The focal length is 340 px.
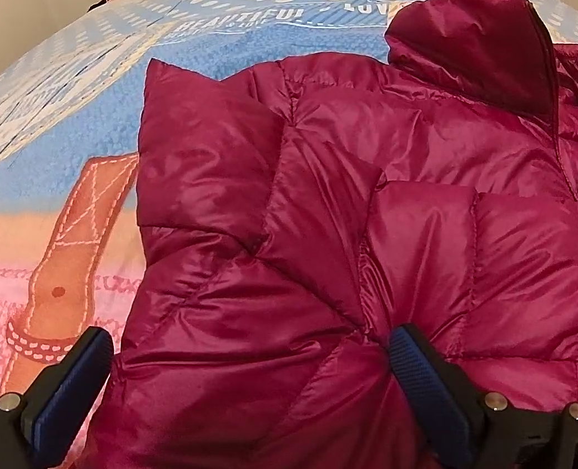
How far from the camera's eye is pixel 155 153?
104 millimetres

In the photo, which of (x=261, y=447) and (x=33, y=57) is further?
(x=33, y=57)

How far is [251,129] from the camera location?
11.1 cm

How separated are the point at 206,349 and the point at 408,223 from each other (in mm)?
78

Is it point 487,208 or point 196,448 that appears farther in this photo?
point 487,208

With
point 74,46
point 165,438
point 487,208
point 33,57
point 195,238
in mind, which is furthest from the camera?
point 33,57

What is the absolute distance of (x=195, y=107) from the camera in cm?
11.1

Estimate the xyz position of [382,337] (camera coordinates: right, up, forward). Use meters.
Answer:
(0.030, -0.032, 0.101)

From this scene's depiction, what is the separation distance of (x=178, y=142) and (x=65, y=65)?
18.92 inches

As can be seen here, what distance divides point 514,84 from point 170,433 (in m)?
0.208

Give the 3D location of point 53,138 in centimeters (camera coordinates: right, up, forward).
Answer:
(-20.2, 8.4, 23.5)

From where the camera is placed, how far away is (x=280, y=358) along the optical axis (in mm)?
84

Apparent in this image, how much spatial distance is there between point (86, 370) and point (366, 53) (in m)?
0.287

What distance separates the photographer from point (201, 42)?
31.4 cm

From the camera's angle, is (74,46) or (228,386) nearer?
(228,386)

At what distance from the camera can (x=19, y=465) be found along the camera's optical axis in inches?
1.45

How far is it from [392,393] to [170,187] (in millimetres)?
91

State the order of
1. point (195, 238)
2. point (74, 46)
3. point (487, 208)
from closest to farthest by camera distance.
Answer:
point (195, 238) < point (487, 208) < point (74, 46)

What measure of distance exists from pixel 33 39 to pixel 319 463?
2.192m

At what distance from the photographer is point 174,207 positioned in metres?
0.093

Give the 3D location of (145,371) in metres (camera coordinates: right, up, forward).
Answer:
(-0.035, -0.035, 0.075)

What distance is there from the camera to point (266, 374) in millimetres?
82

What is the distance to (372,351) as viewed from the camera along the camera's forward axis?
0.321ft
